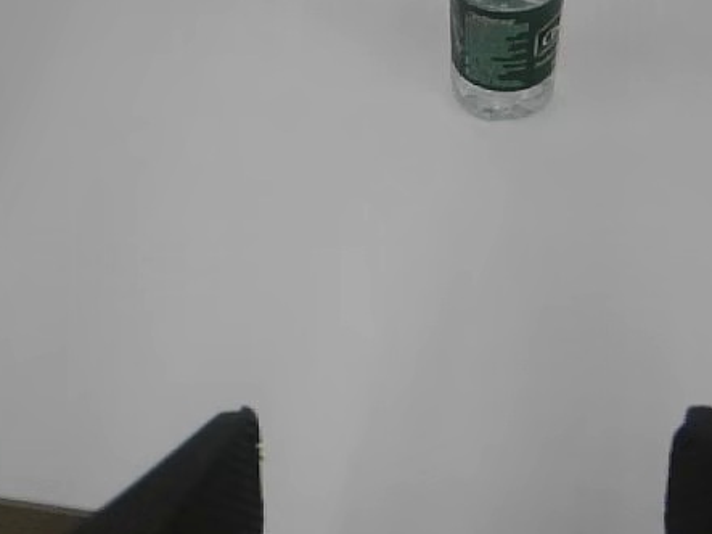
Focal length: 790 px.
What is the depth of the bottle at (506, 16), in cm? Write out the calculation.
True size: about 5.7 cm
Edge pixels: (449, 16), (561, 16)
Size in the image = 561 - 449 = 112 px
Distance = focal length * true size / size in the image = 790 * 5.7 / 112 = 40.2 cm
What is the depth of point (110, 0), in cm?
49.5
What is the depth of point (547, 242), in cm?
40.3
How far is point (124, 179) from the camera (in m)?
0.43
